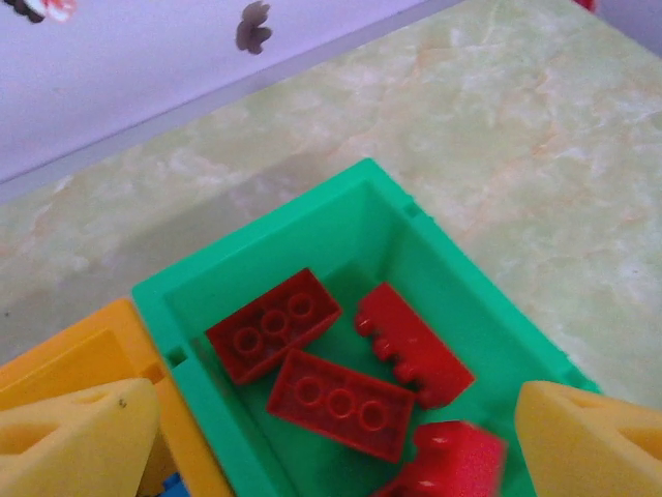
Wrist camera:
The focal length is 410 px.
Can you tell me whether point 359,403 or the blurred red brick at 452,460 is closer to the camera? Answer: the blurred red brick at 452,460
Checking: how far is point 250,198 from my camera right now? Report lengths in centimeters. Answer: 27.3 cm
Is point 423,66 more remote from the camera than the green bin at 434,260? Write 1 for yes and 0 for no. Answer: 1
Between point 292,150 and point 263,345, which is nearer the lens? Answer: point 263,345
i need the depth for point 593,257
Report lengths in centimeters. Answer: 25.8 cm
